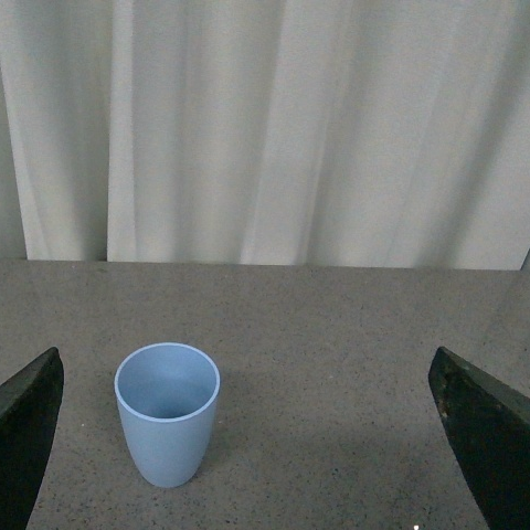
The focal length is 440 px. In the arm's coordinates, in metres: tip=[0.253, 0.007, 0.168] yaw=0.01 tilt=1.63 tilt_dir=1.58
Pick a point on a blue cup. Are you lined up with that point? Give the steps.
Blue cup: at (168, 381)
Going straight down, the gripper lands: below the image
Gap right in the image ≈ -0.031 m
Gap up in the image ≈ 0.214 m
Image right, in the arm's axes = (cos(yaw), sin(yaw)) = (cos(0.01), sin(0.01)) = (1.000, 0.010)
Image up, in the arm's axes = (-sin(yaw), cos(yaw)) = (-0.010, 1.000)
Move = gap right × image right + gap up × image up = -0.031 × (1.000, 0.010) + 0.214 × (-0.010, 1.000) = (-0.033, 0.214) m
New position = tip + move = (0.253, 0.007) + (-0.033, 0.214) = (0.220, 0.221) m
Distance to move = √((-0.033)² + 0.214²) = 0.217 m
Lined up (within 0.02 m)? 0.217 ≥ 0.02, so no
